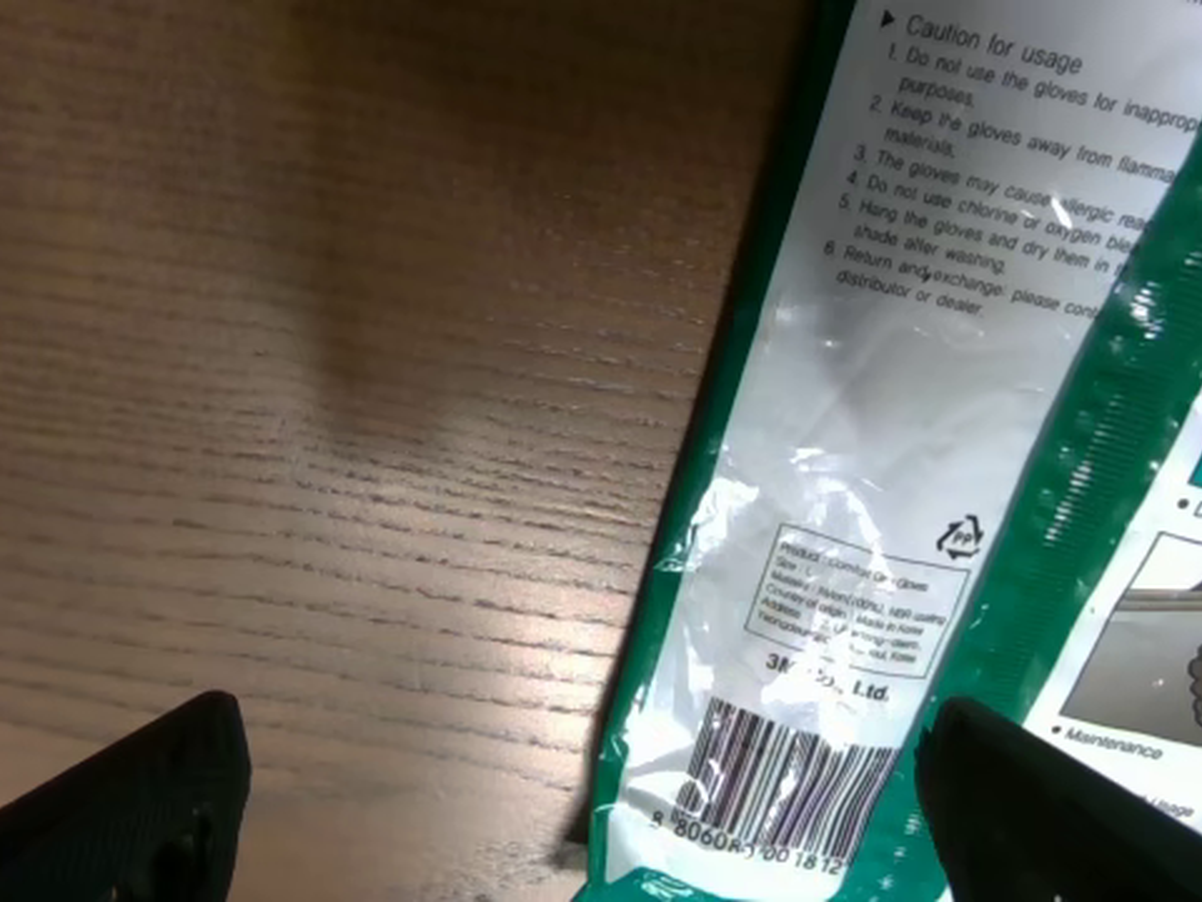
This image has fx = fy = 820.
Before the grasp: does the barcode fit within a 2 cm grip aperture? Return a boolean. False
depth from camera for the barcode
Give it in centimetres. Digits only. 15.2
